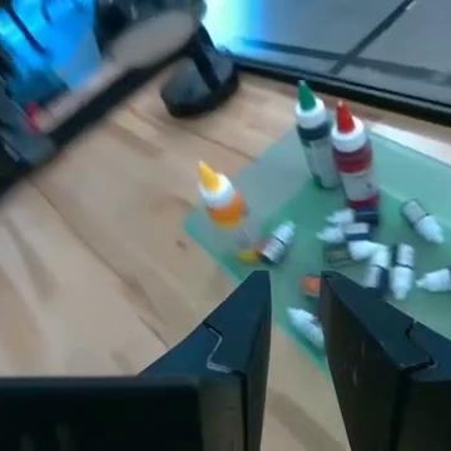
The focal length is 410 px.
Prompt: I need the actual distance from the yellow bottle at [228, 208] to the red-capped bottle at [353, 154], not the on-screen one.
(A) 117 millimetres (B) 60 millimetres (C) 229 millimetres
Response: A

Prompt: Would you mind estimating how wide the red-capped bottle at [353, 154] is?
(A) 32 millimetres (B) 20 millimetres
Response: A

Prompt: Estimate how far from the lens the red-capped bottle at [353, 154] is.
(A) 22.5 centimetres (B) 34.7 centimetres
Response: B

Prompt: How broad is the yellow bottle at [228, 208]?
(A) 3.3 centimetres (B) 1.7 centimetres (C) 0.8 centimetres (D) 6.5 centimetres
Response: A

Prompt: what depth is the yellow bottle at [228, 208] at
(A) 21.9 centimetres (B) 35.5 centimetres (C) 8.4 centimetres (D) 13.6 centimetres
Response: B

